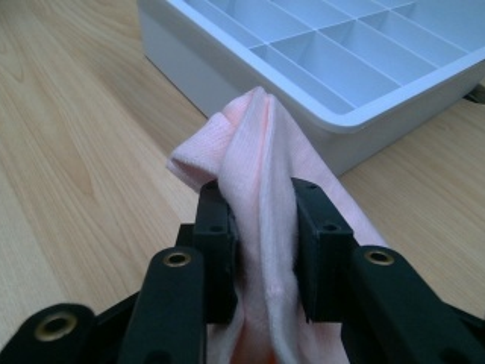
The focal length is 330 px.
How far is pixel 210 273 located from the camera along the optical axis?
7.3cm

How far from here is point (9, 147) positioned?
0.225 meters

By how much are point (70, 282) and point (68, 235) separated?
0.098 ft

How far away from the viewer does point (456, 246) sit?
231 mm

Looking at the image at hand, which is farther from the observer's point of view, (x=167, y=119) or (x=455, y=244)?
(x=167, y=119)

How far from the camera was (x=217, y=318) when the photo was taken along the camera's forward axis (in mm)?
75

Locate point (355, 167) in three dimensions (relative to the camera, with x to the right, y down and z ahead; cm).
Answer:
(9.0, -1.1, 26.5)

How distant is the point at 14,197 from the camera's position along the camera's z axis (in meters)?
0.201

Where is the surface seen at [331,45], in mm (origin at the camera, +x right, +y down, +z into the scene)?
(77, -120, 289)

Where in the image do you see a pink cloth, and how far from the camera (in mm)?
(267, 152), 90 mm

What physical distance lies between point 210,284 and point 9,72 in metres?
0.305

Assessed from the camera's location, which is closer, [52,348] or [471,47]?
[52,348]

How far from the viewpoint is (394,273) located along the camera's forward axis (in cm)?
6.3

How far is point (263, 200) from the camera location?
8.3 cm

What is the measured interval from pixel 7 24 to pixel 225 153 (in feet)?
1.188

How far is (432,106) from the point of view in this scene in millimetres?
287

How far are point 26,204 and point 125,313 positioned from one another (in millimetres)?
176
